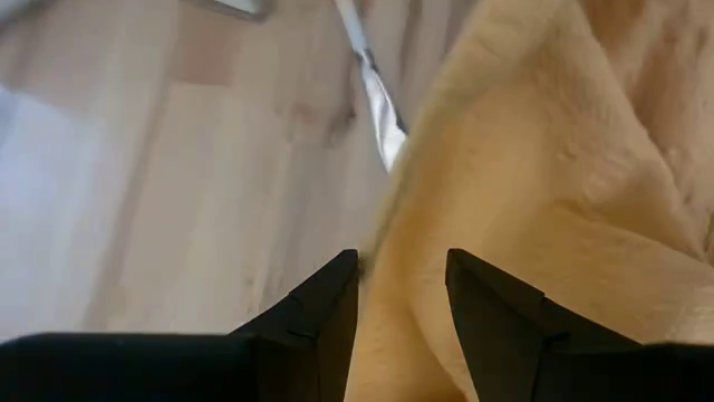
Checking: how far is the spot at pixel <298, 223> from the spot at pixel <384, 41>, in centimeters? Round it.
About 13 cm.
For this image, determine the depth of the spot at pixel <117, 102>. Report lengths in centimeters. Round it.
About 24 cm.
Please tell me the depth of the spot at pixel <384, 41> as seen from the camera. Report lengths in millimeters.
About 226 mm.
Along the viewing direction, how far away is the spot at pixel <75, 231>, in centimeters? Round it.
About 23 cm.
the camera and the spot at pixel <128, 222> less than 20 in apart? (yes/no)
Yes.
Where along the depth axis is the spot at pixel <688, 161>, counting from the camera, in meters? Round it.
About 0.18 m.
